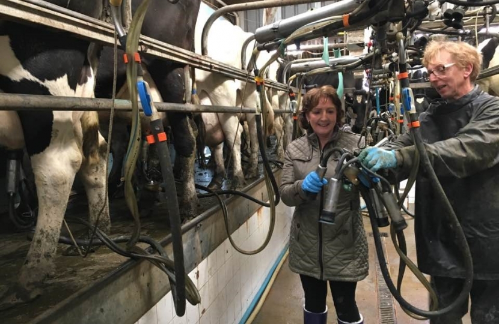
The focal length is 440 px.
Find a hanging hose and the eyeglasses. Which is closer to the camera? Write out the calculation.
Hanging hose: at (436, 186), depth: about 154.5 cm
Eyeglasses: at (439, 69), depth: about 191.2 cm
Depths: 154.5 < 191.2
Closer to the camera: hanging hose
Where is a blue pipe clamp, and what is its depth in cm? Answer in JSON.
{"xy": [145, 98], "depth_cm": 154.4}
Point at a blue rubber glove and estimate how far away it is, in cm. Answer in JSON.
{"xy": [377, 158], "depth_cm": 172.8}
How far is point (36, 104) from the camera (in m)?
1.50
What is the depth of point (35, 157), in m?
1.80
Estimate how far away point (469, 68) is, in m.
1.91
